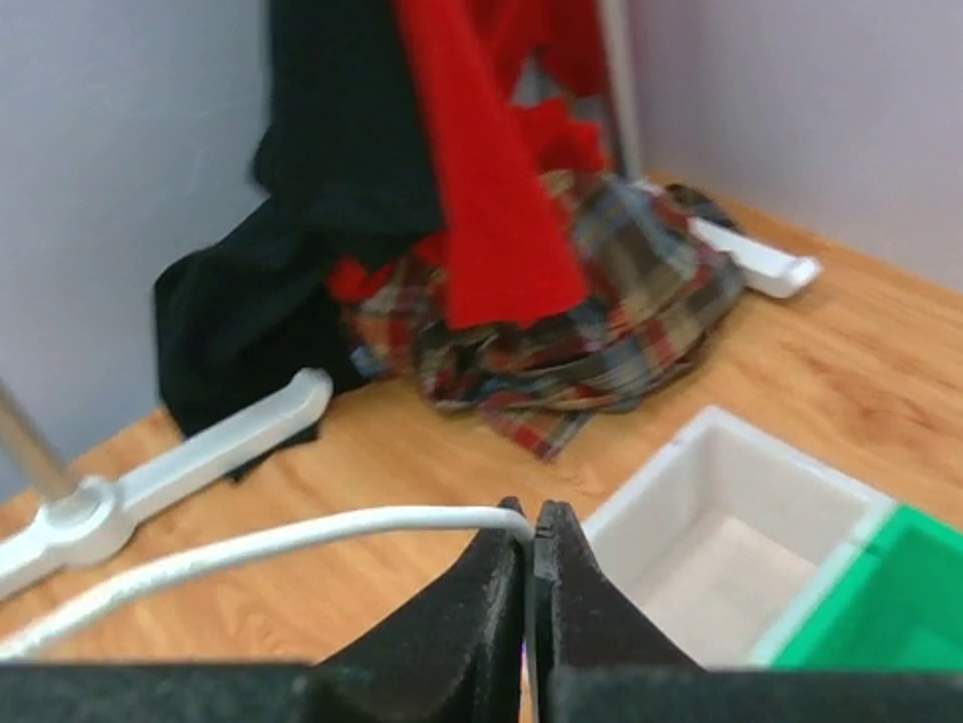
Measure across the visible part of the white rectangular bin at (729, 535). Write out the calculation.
True size ≈ 12.0 cm
Opposite edges: (648, 461), (819, 600)
Size in pixels = √((819 - 648)² + (600 - 461)²) = 220 px
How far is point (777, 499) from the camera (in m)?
0.491
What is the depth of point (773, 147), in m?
0.710
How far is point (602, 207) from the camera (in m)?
0.603
